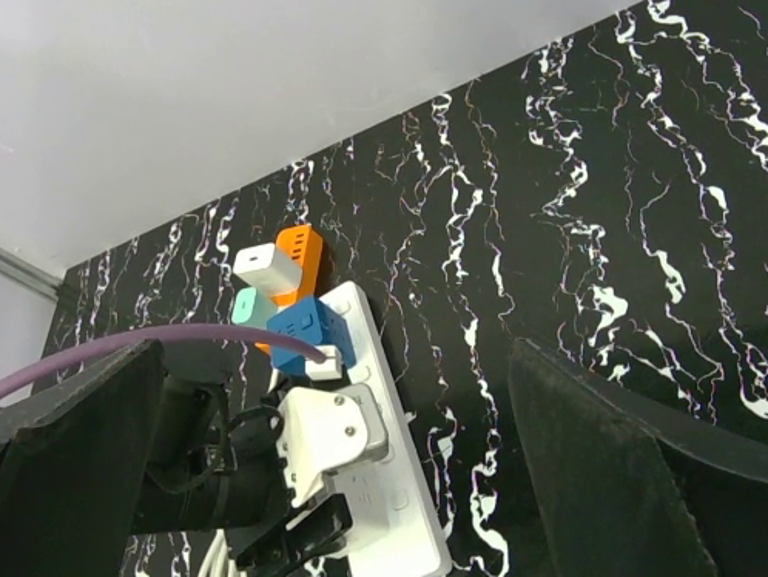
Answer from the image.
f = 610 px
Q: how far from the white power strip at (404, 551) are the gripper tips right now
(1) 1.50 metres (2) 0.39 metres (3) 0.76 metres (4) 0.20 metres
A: 2
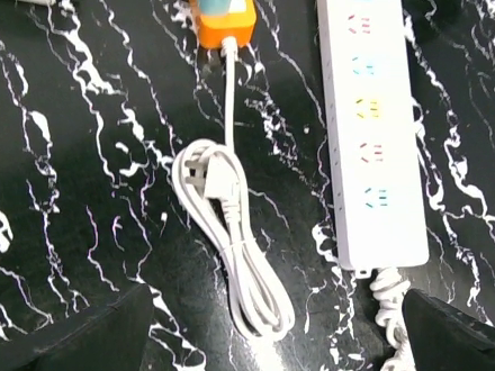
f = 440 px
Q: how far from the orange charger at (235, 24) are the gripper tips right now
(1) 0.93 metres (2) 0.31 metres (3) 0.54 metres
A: 2
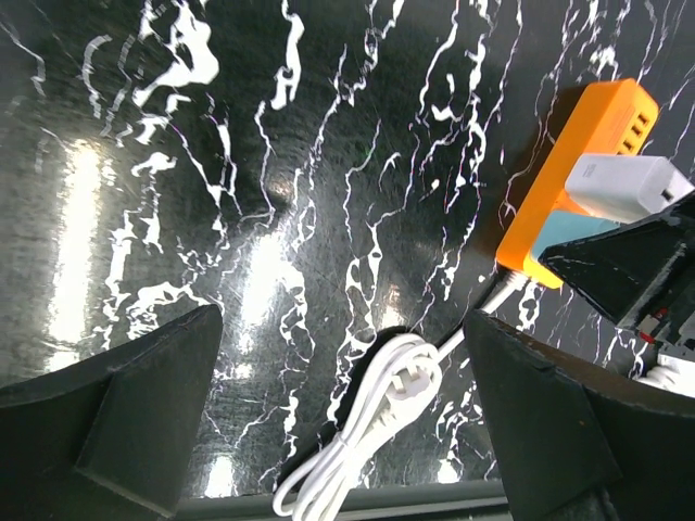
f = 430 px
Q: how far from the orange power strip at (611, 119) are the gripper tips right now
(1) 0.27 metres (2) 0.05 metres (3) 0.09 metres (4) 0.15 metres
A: 1
